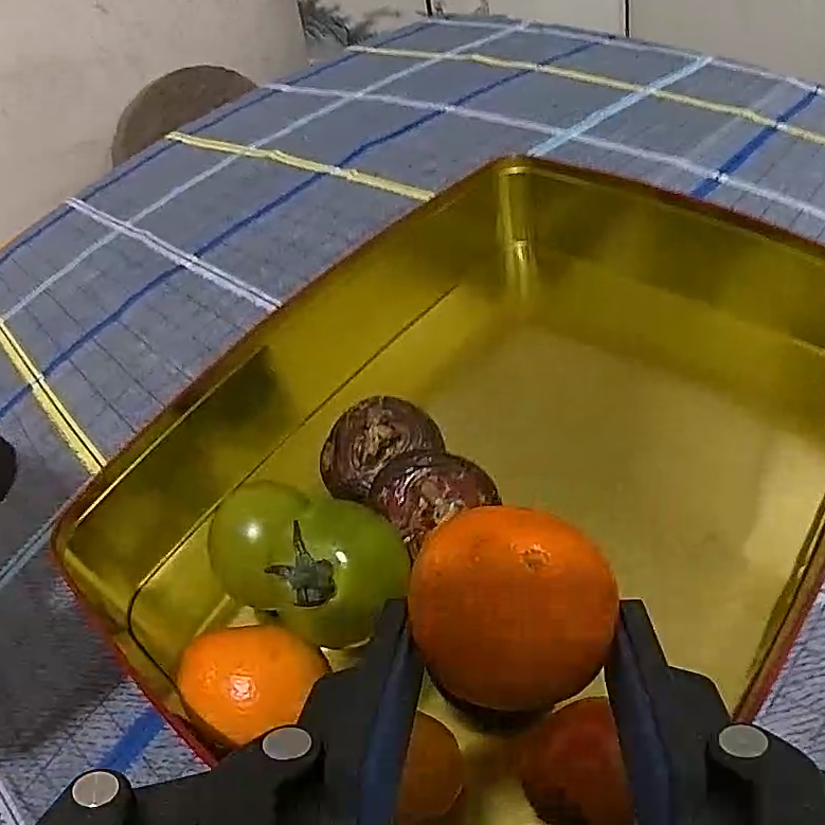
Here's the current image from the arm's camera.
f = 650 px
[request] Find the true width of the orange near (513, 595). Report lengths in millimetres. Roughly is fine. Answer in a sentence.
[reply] I'd estimate 34 mm.
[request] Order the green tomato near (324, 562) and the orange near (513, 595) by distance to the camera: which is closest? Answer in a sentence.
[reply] It's the orange.
